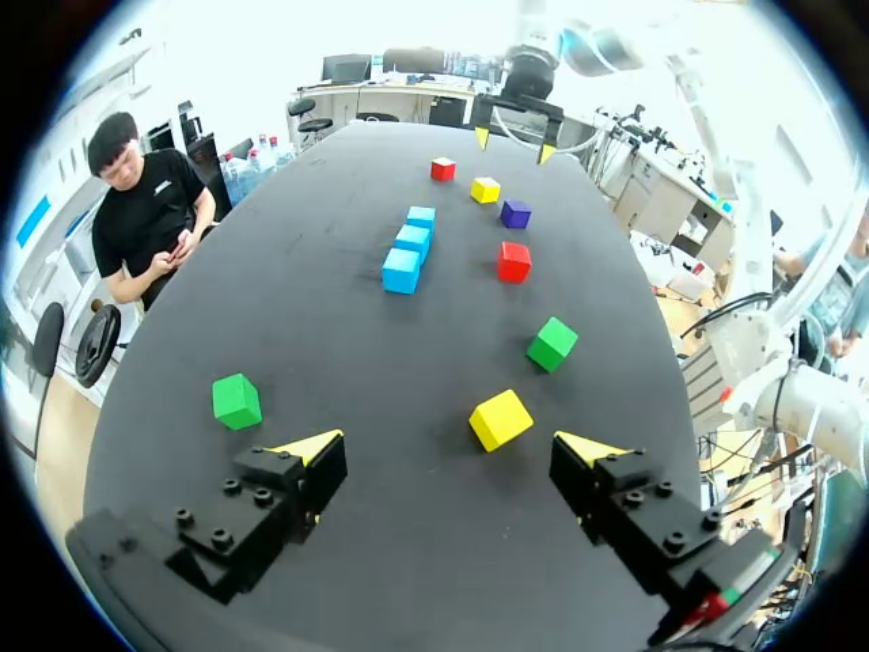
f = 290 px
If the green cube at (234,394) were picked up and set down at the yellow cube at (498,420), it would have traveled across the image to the right.
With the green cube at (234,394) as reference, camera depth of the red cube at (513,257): farther.
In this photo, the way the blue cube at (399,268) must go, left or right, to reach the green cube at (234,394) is left.
